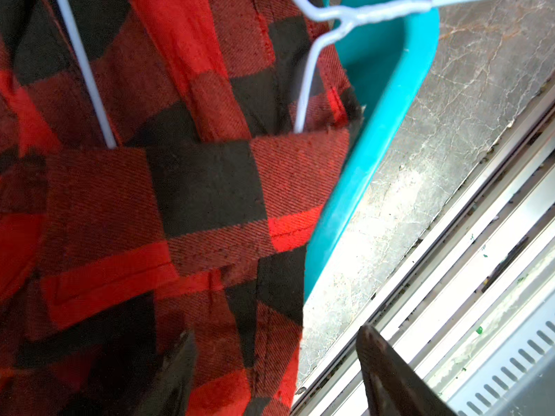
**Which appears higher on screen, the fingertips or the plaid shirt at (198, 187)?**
The plaid shirt at (198, 187).

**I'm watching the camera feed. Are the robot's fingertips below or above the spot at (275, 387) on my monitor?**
Above.

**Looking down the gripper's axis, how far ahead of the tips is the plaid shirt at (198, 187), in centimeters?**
Approx. 2.0 centimeters.

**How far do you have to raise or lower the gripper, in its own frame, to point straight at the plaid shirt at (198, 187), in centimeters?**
Up 5.4 centimeters.

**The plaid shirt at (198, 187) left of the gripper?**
Yes.

